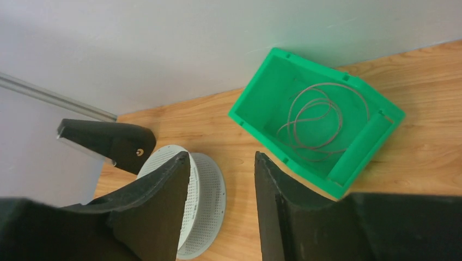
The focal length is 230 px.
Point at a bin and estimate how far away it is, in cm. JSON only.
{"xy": [256, 103], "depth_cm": 35.7}
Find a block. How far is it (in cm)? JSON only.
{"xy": [114, 141], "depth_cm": 53.6}
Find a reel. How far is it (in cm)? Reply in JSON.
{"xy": [207, 201], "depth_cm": 39.1}
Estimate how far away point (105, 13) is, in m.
0.327
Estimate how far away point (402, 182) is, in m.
0.258
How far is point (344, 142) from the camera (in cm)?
30.8
